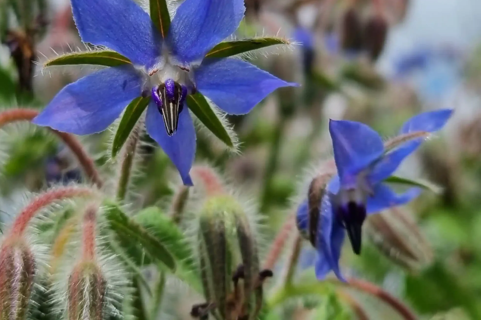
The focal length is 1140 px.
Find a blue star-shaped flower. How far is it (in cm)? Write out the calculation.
Location: (158, 62)
Edge pixels: (33, 120), (294, 84)
Size in the image = sqrt((294 - 33)**2 + (120 - 84)**2) = 263 px
Physical size ~ 2.9 cm
Depth = focal length * physical size / size in the image = 1140 * 2.9 / 263 = 12.6 cm
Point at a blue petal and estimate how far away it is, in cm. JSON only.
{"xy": [207, 13], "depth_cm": 12.2}
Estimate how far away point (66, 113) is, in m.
0.121
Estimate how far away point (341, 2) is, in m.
0.199
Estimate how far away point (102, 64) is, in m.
0.127
